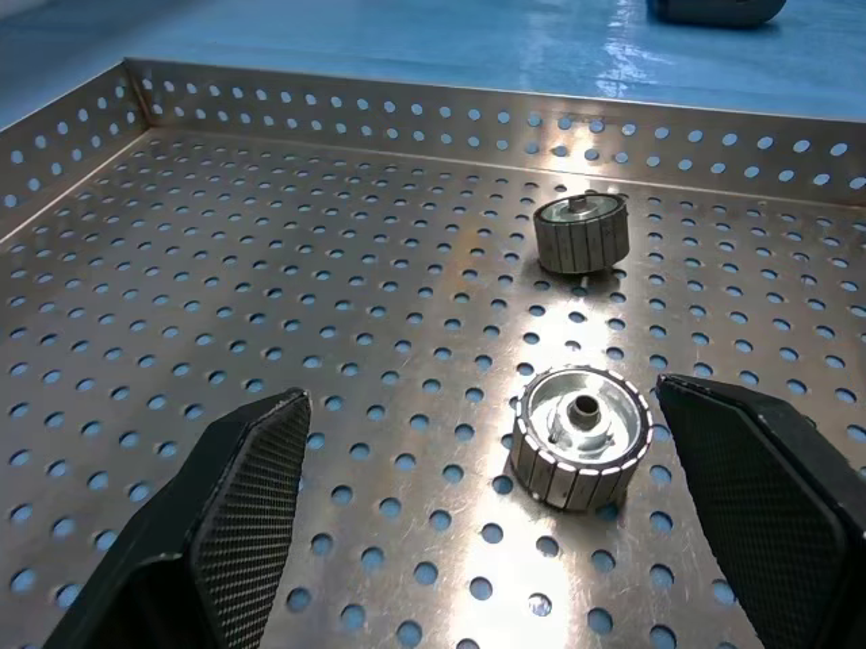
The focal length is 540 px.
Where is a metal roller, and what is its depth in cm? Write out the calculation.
Location: (582, 422)
Edges: (571, 510), (591, 367)
Span in pixels = sqrt((591 - 571)**2 + (510 - 367)**2) = 144 px
Actual span ~ 4.8 cm
Depth = focal length * actual span / span in pixels = 540 * 4.8 / 144 = 18.0 cm
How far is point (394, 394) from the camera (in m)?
0.210
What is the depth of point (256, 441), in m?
0.078
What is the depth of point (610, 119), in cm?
28.8
